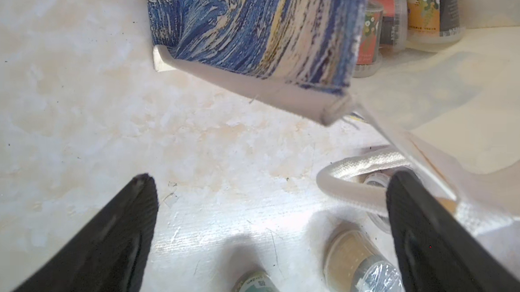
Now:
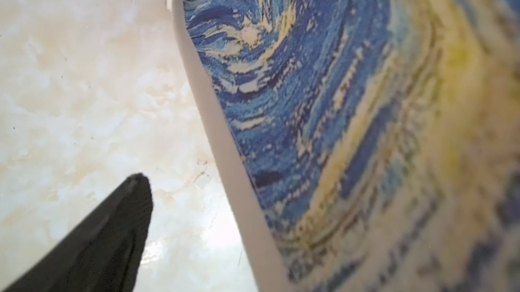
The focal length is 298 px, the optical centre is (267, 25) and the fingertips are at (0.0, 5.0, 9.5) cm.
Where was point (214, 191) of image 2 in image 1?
[179, 208]
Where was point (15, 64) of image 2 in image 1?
[16, 88]
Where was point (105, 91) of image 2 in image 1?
[94, 116]
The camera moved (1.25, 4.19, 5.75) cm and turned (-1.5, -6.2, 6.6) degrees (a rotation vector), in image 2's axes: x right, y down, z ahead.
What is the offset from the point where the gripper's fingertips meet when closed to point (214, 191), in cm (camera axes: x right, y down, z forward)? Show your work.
Match in image 1: (179, 208)
Lens distortion: small
With the camera's turn undone = (179, 208) rotated by (1.5, 6.2, -6.6) degrees = (234, 200)
Parallax in x = 234 − 214 = 20 px
Pixels from centre = 234 − 267 = -33 px
Depth = (focal length × move right − pixels from centre × move ahead) ÷ parallax = (298 × 1.25 − (-33) × 5.75) ÷ 20 = (372.5 − (-189.75)) ÷ 20 = 562.25 ÷ 20 = 28.1 cm
Right of the camera ≈ -5.0 cm
Down from the camera ≈ 14.7 cm
From the fingertips = (right, down, depth) − fingertips = (-5.0, 14.7, 28.1) − (0.0, 5.0, 9.5) = (-5.0, 9.7, 18.6) cm
Between the fingers? no
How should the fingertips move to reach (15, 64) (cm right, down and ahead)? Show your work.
Match in image 1: (16, 88)
Lens distortion: small
With the camera's turn undone = (16, 88) rotated by (1.5, 6.2, -6.6) degrees = (75, 100)
Parallax in x = 75 − 15 = 60 px
Pixels from centre = 75 − 267 = -192 px
Depth = (focal length × move right − pixels from centre × move ahead) ÷ parallax = (298 × 1.25 − (-192) × 5.75) ÷ 60 = (372.5 − (-1104)) ÷ 60 = 1476.5 ÷ 60 = 24.6 cm
Right of the camera ≈ -21.0 cm
Down from the camera ≈ 3.1 cm
From the fingertips = (right, down, depth) − fingertips = (-21.0, 3.1, 24.6) − (0.0, 5.0, 9.5) = (-21.0, -1.9, 15.1) cm
Between the fingers? no
